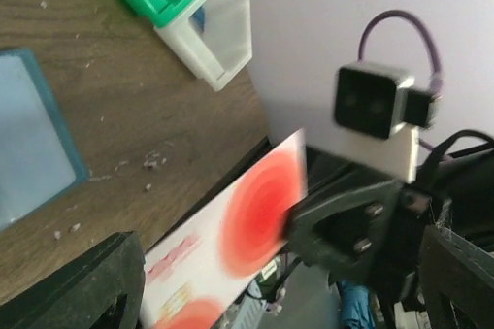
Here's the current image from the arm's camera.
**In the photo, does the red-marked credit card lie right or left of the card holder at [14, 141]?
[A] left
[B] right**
[B] right

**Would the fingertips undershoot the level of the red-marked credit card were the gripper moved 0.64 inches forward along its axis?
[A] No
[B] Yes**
[B] Yes

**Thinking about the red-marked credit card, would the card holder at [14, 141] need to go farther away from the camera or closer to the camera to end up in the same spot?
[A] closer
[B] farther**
[A] closer

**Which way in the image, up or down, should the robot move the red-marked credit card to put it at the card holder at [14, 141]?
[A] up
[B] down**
[A] up

